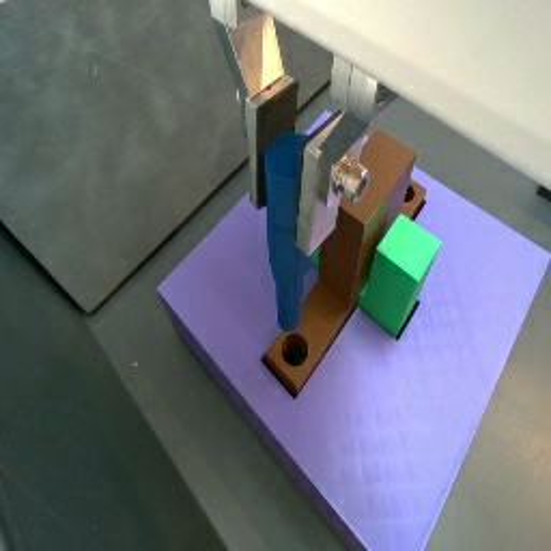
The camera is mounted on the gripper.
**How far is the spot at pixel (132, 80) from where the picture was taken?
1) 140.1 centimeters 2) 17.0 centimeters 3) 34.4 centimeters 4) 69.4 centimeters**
3) 34.4 centimeters

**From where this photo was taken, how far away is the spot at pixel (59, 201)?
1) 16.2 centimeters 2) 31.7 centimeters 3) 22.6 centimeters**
2) 31.7 centimeters

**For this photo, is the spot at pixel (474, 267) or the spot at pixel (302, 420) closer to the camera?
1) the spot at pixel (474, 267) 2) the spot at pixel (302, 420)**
2) the spot at pixel (302, 420)

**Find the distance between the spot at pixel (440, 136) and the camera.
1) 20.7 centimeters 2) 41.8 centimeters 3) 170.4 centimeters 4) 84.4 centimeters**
2) 41.8 centimeters

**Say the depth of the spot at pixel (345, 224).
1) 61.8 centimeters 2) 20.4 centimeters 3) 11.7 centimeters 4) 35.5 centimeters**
2) 20.4 centimeters

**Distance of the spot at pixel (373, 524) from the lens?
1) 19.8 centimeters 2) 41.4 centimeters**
1) 19.8 centimeters

